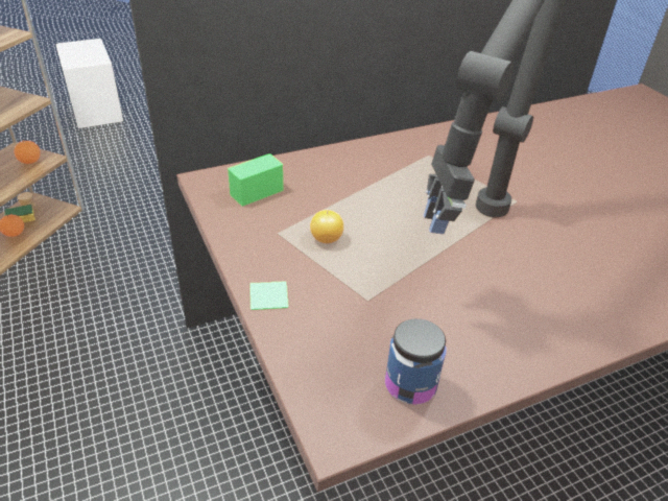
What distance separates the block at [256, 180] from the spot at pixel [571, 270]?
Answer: Just about 620 millimeters.
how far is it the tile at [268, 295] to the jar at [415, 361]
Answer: About 314 millimeters apart.
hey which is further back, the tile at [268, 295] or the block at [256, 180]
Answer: the block
